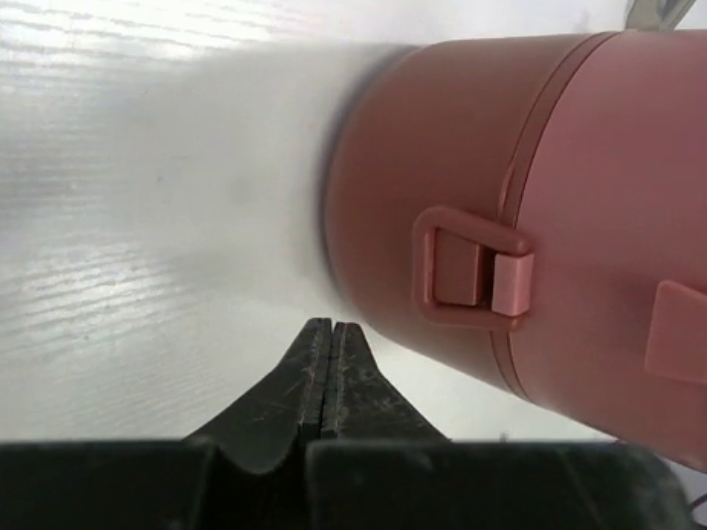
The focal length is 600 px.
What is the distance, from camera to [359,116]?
23.4 centimetres

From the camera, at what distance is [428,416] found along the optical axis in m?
0.35

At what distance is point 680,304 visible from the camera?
0.14 meters

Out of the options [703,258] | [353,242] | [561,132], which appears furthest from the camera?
[353,242]

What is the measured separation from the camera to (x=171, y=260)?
0.21m

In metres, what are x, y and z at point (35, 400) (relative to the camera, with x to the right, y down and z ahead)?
(-0.099, 0.042, 0.185)

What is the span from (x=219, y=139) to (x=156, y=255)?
4.6 cm

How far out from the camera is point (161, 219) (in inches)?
7.94

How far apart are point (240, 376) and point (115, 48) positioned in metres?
0.13

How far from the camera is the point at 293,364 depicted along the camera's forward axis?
110mm

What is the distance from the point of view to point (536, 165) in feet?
0.56

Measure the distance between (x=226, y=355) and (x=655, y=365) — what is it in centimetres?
15.2

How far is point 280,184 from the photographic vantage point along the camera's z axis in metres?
0.23

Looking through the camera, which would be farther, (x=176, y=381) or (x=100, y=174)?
(x=176, y=381)

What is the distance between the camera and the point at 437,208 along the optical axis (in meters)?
0.18

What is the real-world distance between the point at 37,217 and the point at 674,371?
0.18 metres

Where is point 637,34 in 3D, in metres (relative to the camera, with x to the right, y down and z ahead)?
(0.087, -0.071, 0.182)

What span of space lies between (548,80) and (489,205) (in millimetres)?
42

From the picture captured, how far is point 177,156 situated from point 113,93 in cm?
2.9

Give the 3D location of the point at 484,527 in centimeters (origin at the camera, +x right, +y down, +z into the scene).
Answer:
(0.7, 1.4, 3.1)

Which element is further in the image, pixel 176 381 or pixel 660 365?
pixel 176 381

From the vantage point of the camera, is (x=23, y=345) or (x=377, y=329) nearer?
(x=23, y=345)

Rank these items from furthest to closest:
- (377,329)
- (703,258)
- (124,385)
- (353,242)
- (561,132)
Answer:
(377,329) > (353,242) > (124,385) > (561,132) > (703,258)
